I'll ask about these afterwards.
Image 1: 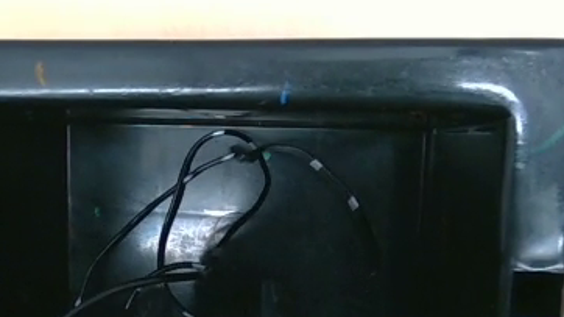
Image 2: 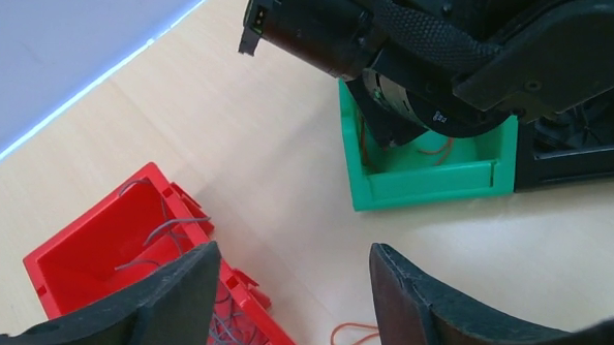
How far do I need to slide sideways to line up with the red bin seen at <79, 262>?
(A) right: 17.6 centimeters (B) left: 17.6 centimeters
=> (B)
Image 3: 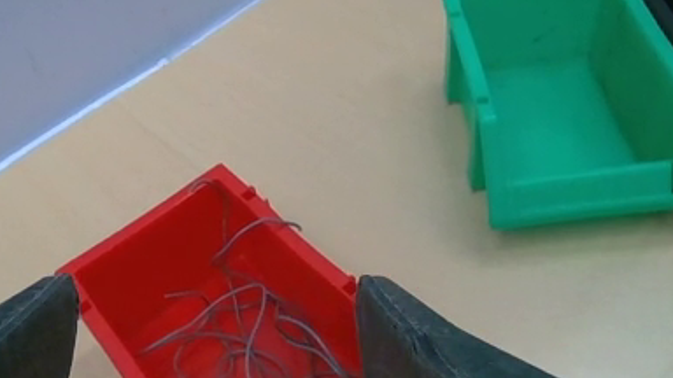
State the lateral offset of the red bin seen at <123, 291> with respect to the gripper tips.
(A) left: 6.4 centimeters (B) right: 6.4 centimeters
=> (A)
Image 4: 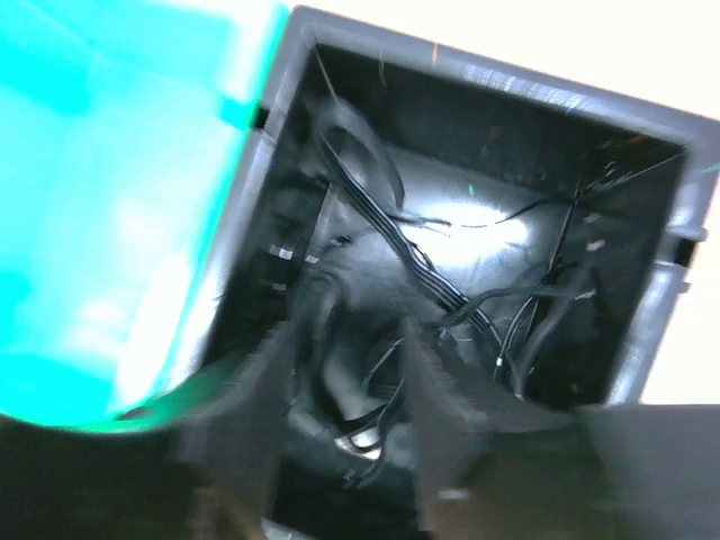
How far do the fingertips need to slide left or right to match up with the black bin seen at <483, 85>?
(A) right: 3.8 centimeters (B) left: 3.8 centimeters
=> (A)
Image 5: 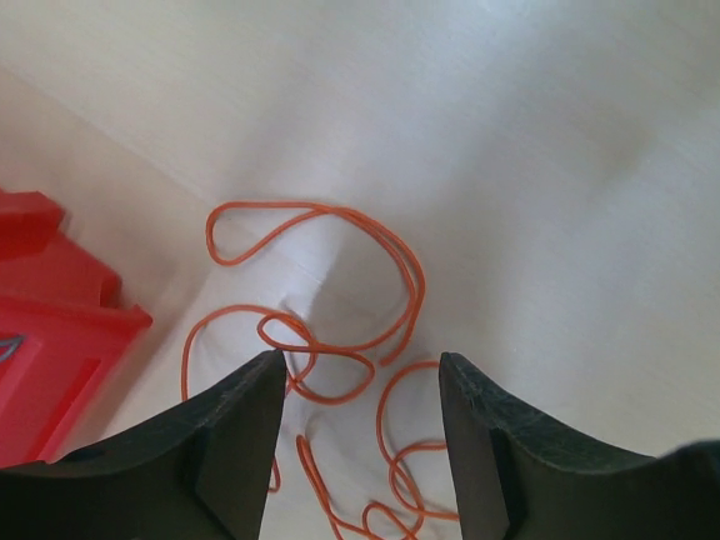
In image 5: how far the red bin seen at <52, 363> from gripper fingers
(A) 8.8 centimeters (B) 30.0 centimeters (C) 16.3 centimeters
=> (A)
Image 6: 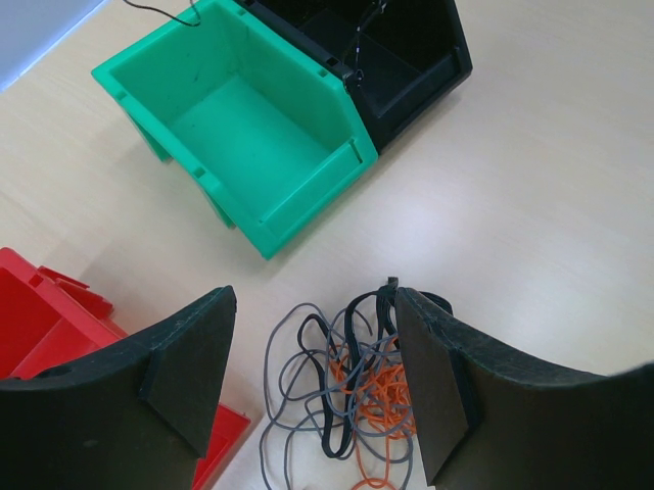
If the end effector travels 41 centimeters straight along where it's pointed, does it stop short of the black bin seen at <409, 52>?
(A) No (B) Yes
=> (A)
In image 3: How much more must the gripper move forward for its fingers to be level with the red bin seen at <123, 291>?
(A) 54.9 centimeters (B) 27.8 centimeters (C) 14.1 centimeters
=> (C)
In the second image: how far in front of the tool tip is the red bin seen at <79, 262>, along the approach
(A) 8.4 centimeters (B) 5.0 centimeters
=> (A)
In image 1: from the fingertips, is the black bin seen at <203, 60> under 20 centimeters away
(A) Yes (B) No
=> (A)
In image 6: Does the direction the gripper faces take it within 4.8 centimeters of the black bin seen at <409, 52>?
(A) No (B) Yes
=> (A)
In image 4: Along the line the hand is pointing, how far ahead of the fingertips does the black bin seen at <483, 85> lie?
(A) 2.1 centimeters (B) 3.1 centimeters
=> (B)
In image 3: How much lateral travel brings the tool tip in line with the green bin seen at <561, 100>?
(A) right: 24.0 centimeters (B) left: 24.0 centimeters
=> (A)
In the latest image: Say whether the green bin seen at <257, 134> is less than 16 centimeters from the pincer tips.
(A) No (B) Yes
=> (A)
